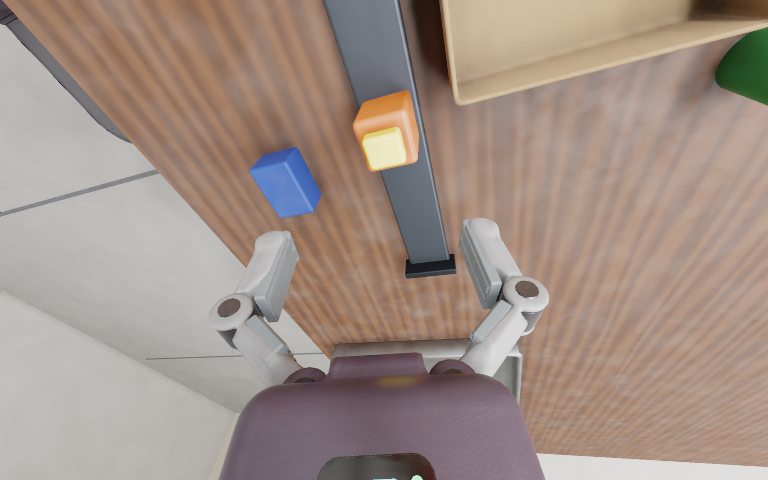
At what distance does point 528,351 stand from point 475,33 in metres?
0.589

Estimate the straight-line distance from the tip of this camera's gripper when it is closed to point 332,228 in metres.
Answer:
0.298

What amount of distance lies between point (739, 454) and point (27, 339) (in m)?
4.761

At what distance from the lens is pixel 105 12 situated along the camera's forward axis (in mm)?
255

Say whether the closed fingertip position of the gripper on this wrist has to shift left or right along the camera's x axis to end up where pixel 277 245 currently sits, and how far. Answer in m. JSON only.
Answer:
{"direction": "left", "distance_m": 0.038}

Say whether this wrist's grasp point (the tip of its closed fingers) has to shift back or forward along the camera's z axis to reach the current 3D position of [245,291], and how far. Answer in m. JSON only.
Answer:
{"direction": "back", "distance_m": 0.028}

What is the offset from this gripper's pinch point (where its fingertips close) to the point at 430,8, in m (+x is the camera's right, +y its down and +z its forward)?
(0.041, -0.188, 0.110)

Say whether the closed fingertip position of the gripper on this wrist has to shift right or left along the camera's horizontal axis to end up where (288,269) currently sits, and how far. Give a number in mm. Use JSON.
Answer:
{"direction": "left", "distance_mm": 35}

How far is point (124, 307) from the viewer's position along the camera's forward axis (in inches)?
97.83

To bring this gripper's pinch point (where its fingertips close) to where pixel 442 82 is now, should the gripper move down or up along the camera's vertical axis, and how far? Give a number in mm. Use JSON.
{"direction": "up", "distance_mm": 148}

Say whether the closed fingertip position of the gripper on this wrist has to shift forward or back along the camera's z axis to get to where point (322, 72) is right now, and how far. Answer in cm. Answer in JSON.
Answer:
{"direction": "forward", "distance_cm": 15.0}

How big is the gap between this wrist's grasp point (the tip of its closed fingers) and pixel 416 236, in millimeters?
271

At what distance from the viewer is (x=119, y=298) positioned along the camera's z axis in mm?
2382

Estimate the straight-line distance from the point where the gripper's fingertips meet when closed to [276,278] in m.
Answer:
0.043

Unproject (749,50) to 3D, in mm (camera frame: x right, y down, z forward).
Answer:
(279, -145, 215)

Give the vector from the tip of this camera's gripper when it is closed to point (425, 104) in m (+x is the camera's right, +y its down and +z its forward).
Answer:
(0.044, -0.134, 0.160)

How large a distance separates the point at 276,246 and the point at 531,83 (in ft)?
0.723

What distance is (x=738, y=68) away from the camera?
0.723ft

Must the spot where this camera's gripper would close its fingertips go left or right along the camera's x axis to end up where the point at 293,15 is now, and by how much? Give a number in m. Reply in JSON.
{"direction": "left", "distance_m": 0.075}

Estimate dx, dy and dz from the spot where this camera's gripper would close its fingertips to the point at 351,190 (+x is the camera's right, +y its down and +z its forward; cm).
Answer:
(-3.9, -6.2, 24.0)
